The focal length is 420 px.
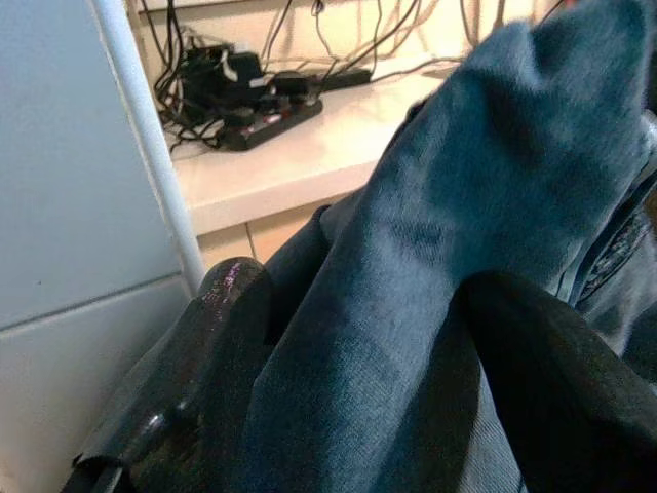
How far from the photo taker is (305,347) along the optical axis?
0.281ft

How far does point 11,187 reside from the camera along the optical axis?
0.169 meters

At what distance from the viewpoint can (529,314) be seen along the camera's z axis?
0.077 meters

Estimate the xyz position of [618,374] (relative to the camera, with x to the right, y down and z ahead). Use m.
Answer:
(0.042, 0.019, 0.061)

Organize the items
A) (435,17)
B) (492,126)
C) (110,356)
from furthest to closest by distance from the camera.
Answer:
(435,17) > (110,356) > (492,126)

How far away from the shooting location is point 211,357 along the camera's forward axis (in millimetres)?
65

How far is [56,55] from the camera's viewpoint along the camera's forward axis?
0.508ft

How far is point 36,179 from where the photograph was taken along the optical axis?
0.172m

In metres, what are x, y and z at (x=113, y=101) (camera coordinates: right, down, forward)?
(-0.090, -0.059, 0.171)

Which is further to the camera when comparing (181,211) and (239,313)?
(181,211)

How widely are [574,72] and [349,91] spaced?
80.2cm

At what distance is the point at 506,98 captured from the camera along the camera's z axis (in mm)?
91

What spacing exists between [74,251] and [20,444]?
0.126 metres

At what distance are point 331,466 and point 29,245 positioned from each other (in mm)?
175

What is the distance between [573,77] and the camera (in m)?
0.089

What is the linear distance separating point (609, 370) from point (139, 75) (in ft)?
0.615

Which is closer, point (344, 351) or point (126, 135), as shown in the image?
point (344, 351)

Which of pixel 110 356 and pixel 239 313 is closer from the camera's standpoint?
pixel 239 313

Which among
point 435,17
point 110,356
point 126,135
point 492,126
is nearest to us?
point 492,126

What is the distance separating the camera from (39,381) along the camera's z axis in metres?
0.221

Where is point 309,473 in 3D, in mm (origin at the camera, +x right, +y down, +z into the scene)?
(-4, 43, 79)

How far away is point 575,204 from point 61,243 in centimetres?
20.3

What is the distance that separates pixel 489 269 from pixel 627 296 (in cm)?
6.8
